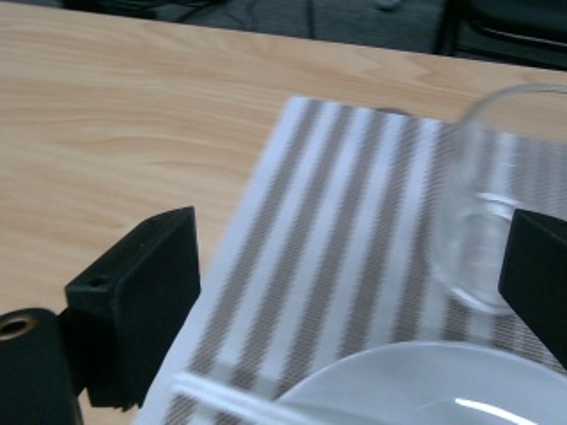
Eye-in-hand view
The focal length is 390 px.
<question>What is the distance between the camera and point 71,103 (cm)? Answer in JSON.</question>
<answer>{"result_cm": 30.7}</answer>
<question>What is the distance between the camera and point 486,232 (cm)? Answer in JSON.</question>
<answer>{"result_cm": 20.3}</answer>
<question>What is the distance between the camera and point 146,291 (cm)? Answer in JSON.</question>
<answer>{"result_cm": 7.4}</answer>
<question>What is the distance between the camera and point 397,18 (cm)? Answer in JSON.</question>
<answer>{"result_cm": 121.2}</answer>
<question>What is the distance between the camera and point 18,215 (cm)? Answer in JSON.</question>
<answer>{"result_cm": 25.8}</answer>
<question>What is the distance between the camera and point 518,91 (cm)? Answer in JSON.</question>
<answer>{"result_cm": 24.9}</answer>
